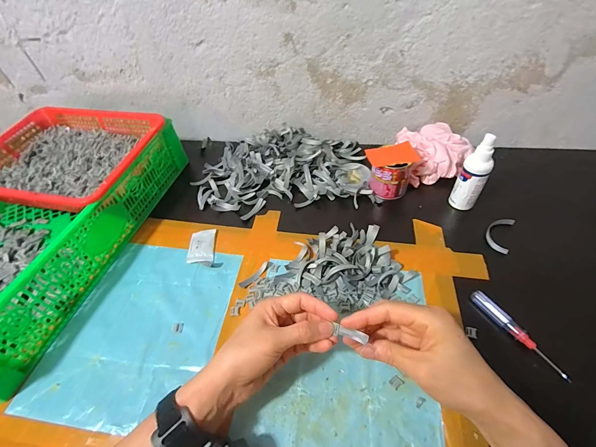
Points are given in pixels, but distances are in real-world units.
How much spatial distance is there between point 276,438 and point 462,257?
0.337m

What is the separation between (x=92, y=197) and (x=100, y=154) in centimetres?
19.0

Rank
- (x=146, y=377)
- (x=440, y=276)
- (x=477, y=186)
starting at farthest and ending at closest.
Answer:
1. (x=477, y=186)
2. (x=440, y=276)
3. (x=146, y=377)

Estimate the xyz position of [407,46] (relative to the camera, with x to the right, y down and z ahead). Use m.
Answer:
(0.182, -0.295, 0.495)

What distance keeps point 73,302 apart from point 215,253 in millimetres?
206

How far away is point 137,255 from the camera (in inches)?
19.04

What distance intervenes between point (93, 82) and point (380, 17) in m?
0.588

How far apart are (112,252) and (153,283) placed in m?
0.109

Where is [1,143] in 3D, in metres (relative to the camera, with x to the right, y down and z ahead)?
(-0.540, -0.146, 0.549)

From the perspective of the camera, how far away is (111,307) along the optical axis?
42.3 cm

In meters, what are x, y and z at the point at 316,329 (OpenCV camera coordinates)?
(0.019, 0.105, 0.296)

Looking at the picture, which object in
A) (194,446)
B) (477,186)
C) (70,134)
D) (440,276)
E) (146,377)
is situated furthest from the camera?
(70,134)

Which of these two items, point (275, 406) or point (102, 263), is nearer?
point (275, 406)

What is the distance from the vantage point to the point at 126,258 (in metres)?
0.482

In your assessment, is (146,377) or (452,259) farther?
(452,259)

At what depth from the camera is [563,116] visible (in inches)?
21.20

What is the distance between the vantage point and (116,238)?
1.609ft

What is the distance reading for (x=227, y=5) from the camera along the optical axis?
49.2 centimetres

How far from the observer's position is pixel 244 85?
1.934 feet

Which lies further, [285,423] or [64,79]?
[64,79]

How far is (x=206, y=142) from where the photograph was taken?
2.257ft

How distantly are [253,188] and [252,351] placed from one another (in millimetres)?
347

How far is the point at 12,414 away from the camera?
0.341m
